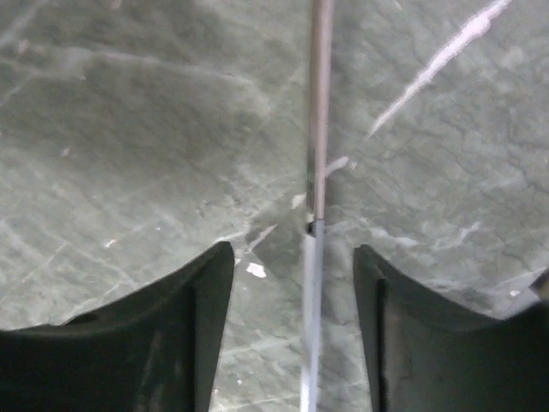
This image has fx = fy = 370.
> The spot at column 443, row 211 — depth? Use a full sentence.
The z-distance from the camera to the spot at column 443, row 211 is 13.7cm.
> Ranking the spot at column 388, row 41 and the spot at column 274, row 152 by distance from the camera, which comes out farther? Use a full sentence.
Of the two, the spot at column 388, row 41 and the spot at column 274, row 152, the farther is the spot at column 274, row 152.
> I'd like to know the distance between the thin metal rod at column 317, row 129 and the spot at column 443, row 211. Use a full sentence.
The actual distance between the thin metal rod at column 317, row 129 and the spot at column 443, row 211 is close to 5.8cm.
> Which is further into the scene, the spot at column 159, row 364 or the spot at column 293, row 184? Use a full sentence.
Depth comparison of the spot at column 159, row 364 and the spot at column 293, row 184: the farther is the spot at column 293, row 184.
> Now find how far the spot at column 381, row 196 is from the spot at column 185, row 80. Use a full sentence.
The vector from the spot at column 185, row 80 to the spot at column 381, row 196 has a length of 9.2cm.
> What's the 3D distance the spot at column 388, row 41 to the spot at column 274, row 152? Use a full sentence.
The 3D distance between the spot at column 388, row 41 and the spot at column 274, row 152 comes to 5.9cm.
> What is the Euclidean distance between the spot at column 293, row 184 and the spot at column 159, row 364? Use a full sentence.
The spot at column 293, row 184 and the spot at column 159, row 364 sit about 9.0cm from each other.
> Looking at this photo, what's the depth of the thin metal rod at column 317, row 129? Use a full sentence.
The estimated depth of the thin metal rod at column 317, row 129 from the camera is 14.4cm.
